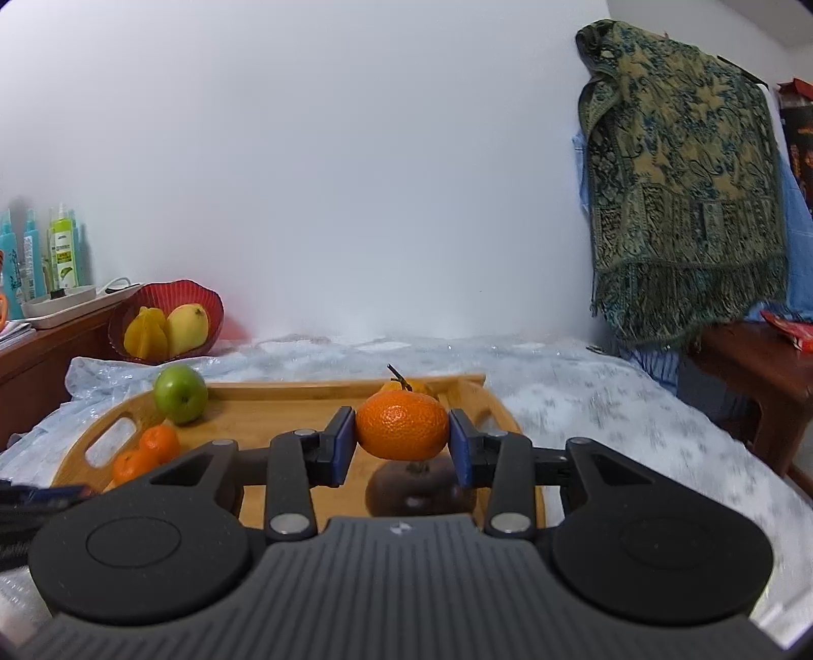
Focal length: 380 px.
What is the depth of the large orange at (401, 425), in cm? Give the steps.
True span ≈ 2.5 cm
Endpoints: (401, 460), (403, 390)
Span in pixels = √((403 − 401)² + (460 − 390)²) = 70 px
Distance = focal length × true span ÷ span in pixels = 380 × 2.5 ÷ 70 = 13.6 cm
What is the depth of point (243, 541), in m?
0.049
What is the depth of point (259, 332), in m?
0.726
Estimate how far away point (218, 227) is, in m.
0.669
